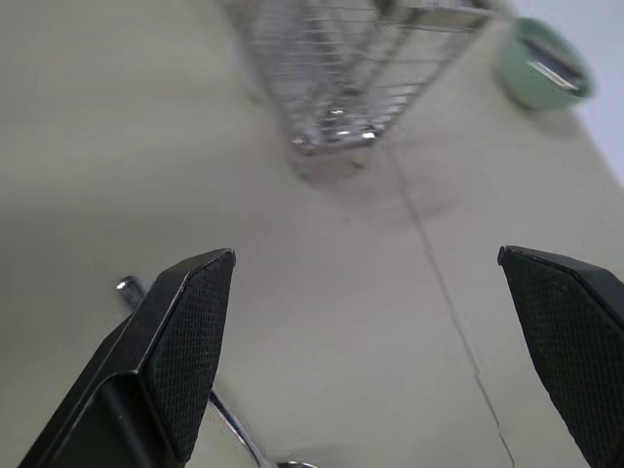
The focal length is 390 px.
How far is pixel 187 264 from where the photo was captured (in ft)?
0.275

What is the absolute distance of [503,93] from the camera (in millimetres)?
523

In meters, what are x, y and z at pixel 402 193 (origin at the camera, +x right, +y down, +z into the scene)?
(0.087, -0.037, 0.354)

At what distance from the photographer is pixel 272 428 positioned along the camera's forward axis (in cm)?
21.3

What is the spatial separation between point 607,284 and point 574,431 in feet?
0.095

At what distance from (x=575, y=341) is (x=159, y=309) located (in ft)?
0.254

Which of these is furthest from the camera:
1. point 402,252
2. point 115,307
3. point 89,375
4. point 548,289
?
point 402,252

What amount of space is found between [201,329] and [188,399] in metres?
0.014

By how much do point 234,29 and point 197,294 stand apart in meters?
0.313

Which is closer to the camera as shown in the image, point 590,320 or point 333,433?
point 590,320

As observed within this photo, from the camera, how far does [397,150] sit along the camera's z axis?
373 millimetres

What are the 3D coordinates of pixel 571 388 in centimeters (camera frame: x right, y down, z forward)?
(5.1, 3.0, 7.3)

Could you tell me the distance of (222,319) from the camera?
92 mm

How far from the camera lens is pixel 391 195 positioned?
34.5cm

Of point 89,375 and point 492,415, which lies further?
point 492,415

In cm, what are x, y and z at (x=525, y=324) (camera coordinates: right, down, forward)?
(5.2, 2.2, 9.1)

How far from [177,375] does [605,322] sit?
7.4 cm

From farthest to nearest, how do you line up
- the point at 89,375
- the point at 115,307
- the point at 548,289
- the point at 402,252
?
1. the point at 402,252
2. the point at 115,307
3. the point at 548,289
4. the point at 89,375

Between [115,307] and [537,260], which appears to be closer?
[537,260]

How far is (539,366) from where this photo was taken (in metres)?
0.085

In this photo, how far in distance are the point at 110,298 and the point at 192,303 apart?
15.6cm

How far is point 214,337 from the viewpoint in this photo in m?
0.086

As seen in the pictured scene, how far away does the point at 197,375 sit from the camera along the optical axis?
7.5 centimetres
